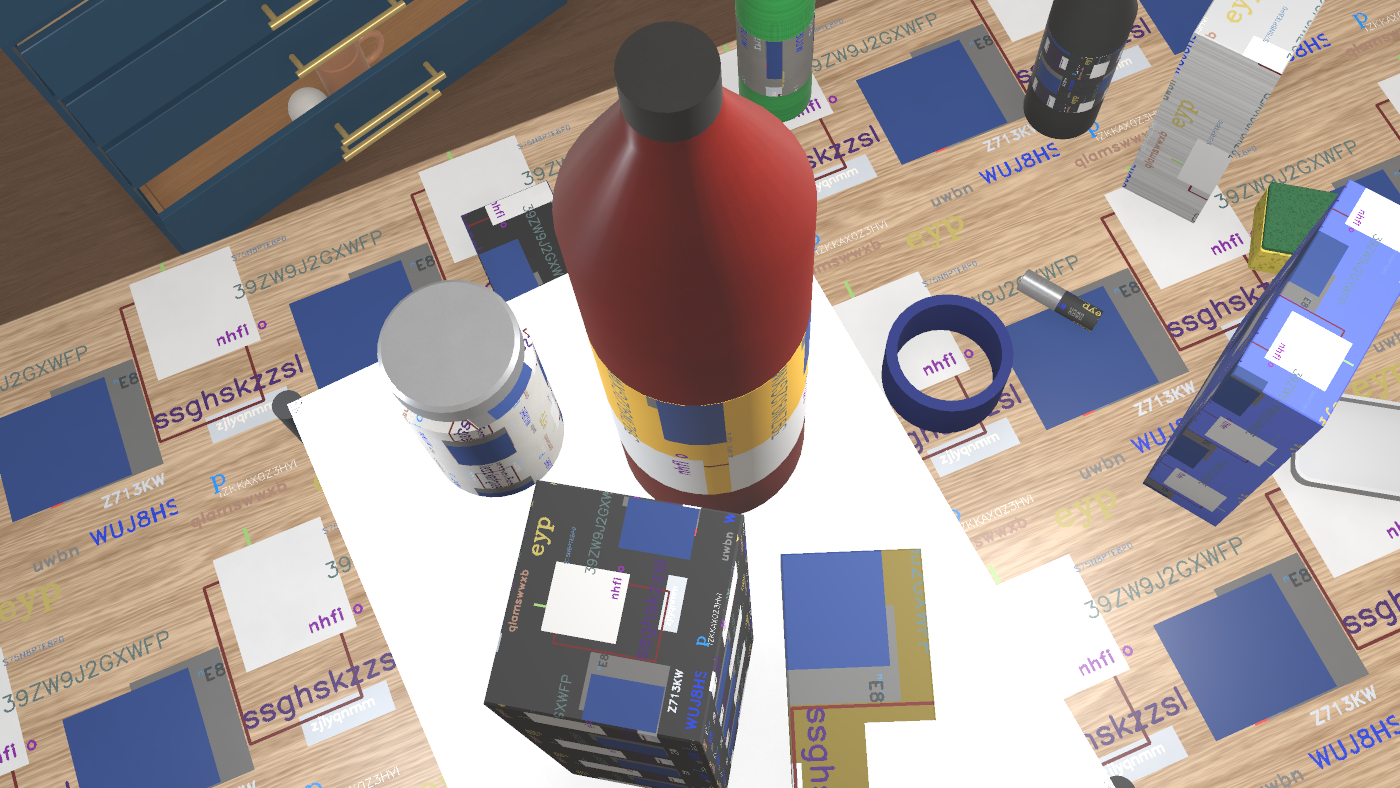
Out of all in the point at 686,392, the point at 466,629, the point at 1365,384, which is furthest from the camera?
the point at 1365,384

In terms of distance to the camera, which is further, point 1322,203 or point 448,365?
point 1322,203

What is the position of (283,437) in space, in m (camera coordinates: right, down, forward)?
(-0.320, 0.033, 1.098)

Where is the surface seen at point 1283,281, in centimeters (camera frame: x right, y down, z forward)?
(36.8, -7.1, 90.2)

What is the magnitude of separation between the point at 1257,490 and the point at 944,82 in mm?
409

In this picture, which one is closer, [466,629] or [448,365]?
[448,365]

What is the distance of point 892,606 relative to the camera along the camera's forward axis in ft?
2.077

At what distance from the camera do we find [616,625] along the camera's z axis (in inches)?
17.62

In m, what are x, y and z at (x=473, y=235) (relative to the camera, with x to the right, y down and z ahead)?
(-0.177, -0.124, 1.120)

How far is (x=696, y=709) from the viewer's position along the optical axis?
0.437 meters

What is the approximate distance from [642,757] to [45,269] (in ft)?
5.962

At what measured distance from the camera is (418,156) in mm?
2080

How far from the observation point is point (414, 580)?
672 millimetres

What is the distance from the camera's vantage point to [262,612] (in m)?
1.050

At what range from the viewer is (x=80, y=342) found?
113.5cm

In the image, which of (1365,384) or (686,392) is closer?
(686,392)

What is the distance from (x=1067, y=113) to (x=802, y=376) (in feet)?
2.068

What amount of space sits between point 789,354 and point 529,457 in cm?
16.9

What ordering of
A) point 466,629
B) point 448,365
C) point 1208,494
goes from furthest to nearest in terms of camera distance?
point 1208,494 → point 466,629 → point 448,365

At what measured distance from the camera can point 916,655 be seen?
2.050 feet

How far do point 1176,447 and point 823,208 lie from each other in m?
0.339

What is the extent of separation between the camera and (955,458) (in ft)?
3.494

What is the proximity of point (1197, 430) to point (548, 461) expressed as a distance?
1.544 ft
